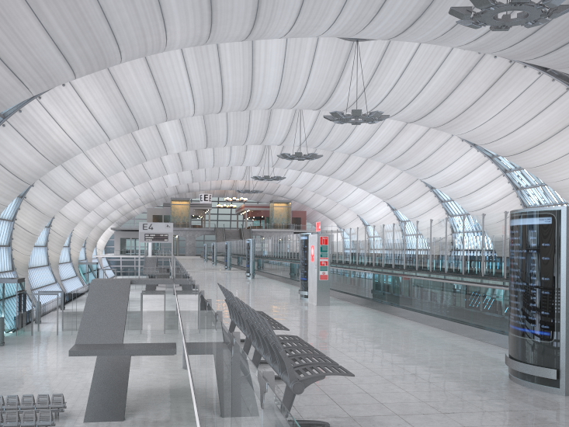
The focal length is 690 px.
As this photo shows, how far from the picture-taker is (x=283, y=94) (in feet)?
157

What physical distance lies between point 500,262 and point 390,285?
2.82 metres

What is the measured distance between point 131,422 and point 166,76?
80.1 feet

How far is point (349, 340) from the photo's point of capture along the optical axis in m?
10.7

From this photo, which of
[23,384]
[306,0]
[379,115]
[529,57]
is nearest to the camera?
[306,0]

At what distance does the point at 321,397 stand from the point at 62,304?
153ft

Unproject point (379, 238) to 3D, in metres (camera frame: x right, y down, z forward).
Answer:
(2.97, 0.79, 21.48)

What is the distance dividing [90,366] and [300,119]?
33.6 m

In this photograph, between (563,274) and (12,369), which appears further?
(12,369)

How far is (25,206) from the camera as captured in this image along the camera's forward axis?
60.9 meters

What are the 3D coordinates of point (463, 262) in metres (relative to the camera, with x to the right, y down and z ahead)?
(4.00, 1.10, 15.26)

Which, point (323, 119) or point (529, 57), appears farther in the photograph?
point (323, 119)

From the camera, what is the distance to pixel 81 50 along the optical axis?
92.7 ft

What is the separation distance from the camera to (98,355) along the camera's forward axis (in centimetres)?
2338

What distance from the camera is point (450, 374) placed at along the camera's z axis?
308 inches

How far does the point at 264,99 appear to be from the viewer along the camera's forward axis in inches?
1910

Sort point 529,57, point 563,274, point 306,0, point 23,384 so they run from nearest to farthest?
point 563,274 < point 306,0 < point 23,384 < point 529,57

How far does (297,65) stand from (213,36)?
13.4 m

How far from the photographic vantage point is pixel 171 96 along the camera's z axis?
45.2m

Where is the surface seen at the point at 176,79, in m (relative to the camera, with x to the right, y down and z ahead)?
(-6.75, -8.37, 43.70)

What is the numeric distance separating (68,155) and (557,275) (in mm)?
44222

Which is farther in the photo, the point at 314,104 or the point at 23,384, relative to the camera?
the point at 314,104

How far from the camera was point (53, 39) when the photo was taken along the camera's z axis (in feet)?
88.0
